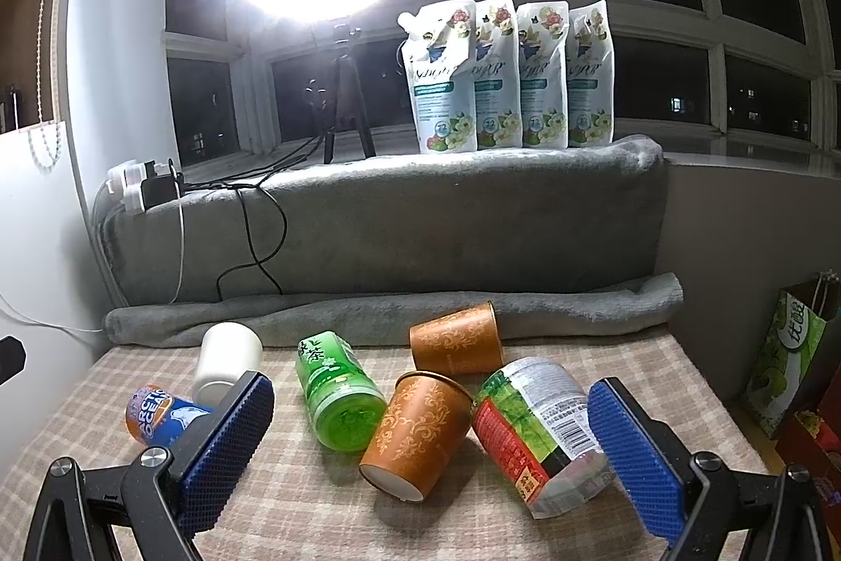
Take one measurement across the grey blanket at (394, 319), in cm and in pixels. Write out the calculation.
Physical span ≈ 6.0 cm
Endpoints: (393, 294), (396, 346)
Span in the image = √((396 - 393)² + (346 - 294)²) = 52 px
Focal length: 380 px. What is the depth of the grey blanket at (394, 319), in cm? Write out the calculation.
Distance from the camera = focal length · physical span / span in the image = 380 · 6.0 / 52 = 43.8 cm
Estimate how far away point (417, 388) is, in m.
0.273
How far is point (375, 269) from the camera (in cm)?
45.4
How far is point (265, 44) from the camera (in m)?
0.999
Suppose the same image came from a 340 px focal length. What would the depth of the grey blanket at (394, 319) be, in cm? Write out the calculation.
Distance from the camera = focal length · physical span / span in the image = 340 · 6.0 / 52 = 39.2 cm
